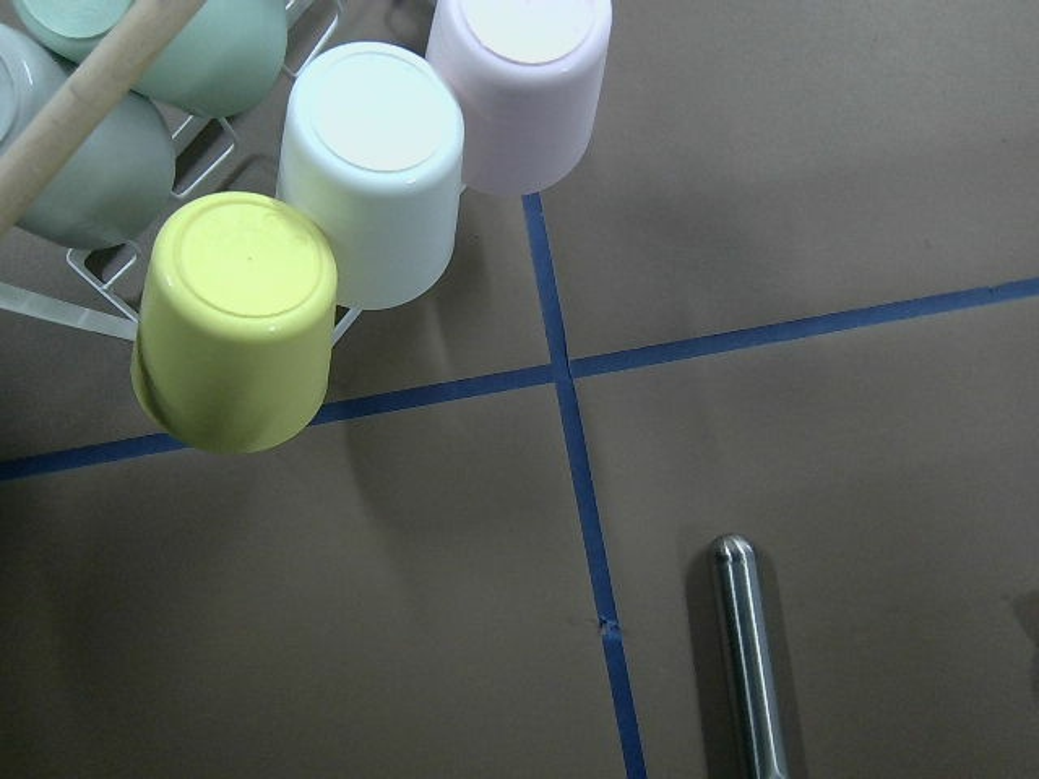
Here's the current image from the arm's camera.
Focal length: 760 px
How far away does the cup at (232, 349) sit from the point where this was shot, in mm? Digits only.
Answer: 239
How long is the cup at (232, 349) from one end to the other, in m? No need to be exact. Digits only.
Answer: 0.10
